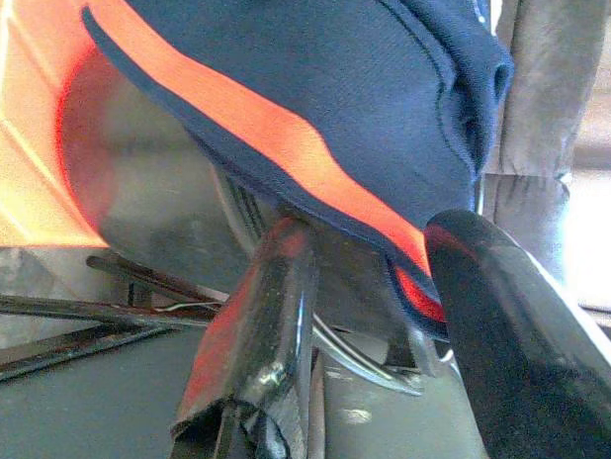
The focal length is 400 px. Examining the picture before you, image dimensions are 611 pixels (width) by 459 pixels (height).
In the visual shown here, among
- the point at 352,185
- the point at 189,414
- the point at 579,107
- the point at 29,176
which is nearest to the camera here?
the point at 189,414

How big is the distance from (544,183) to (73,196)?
0.993m

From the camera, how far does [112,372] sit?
41.6cm

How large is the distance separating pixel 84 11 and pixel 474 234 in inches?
6.00

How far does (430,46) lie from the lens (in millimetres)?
108

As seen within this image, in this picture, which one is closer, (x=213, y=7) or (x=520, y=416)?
(x=520, y=416)

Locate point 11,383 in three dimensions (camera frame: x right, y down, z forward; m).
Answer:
(-0.243, 0.127, 0.337)

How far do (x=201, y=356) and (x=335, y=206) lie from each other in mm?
51

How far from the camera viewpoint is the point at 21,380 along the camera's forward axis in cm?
34.2

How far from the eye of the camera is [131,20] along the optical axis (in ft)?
0.435

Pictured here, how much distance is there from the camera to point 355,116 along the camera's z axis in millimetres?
106

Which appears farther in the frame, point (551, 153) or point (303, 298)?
point (551, 153)

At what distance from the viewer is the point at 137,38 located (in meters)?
0.129

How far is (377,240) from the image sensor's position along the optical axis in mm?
105

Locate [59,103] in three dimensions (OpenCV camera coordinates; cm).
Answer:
(-18.8, -9.7, 30.7)

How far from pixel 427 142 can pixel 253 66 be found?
5.4 cm

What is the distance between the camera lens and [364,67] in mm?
106

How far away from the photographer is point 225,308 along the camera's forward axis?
0.070 m

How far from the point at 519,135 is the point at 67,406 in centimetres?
98.3

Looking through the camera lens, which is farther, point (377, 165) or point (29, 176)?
point (29, 176)

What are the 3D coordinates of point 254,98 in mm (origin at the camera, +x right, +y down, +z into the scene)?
(-14, -36, 109)

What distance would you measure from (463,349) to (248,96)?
3.22 inches

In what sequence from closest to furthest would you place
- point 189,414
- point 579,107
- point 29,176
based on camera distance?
point 189,414 → point 29,176 → point 579,107
